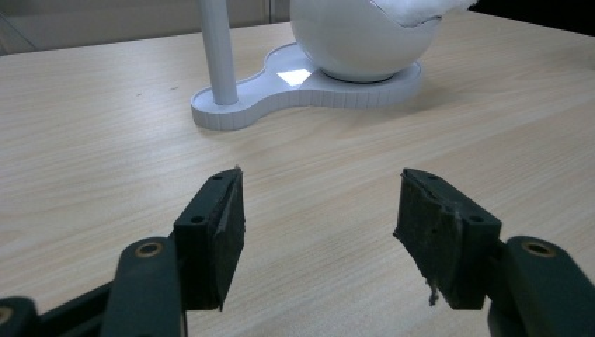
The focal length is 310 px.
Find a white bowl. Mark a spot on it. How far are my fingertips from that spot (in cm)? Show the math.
Where the fingertips would meet: pixel (323, 188), depth ≈ 11.4 cm
White bowl: pixel (354, 42), depth ≈ 23.6 cm
Forward = object depth - fingertip depth = 23.6 - 11.4 = 12.2 cm
Right of the fingertips ≈ 3.5 cm
Down from the fingertips ≈ -10.5 cm
Distance = √(forward² + right² + down²) = √(12.2² + 3.5² + (-10.5)²) = 16.5 cm
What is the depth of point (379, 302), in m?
0.129
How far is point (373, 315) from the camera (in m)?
0.124
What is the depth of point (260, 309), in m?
0.125
